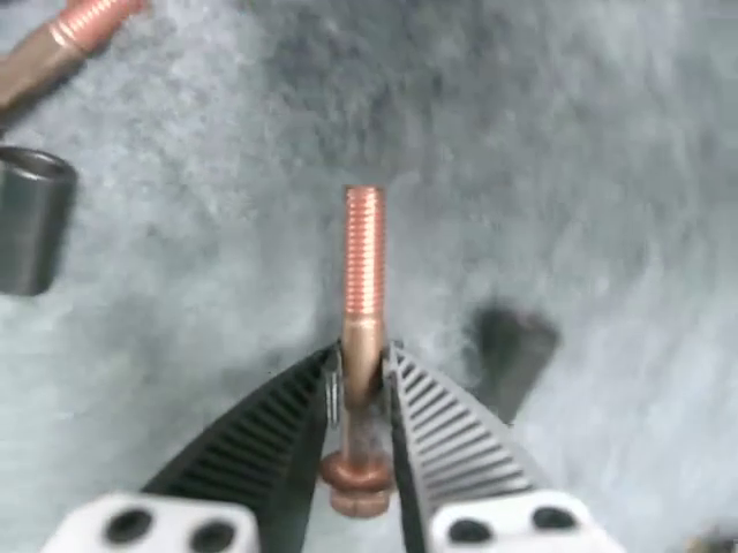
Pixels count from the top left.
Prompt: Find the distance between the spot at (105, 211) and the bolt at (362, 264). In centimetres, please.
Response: 7.0 centimetres.

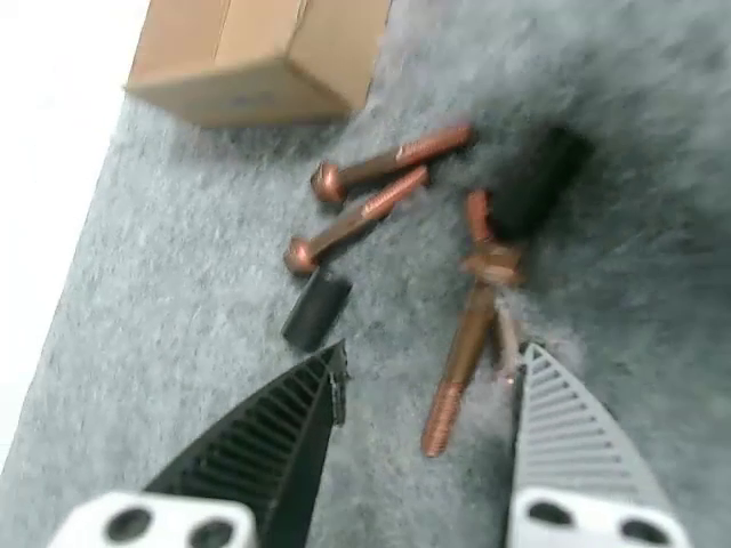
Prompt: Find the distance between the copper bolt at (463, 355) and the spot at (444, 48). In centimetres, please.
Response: 12.4 centimetres.

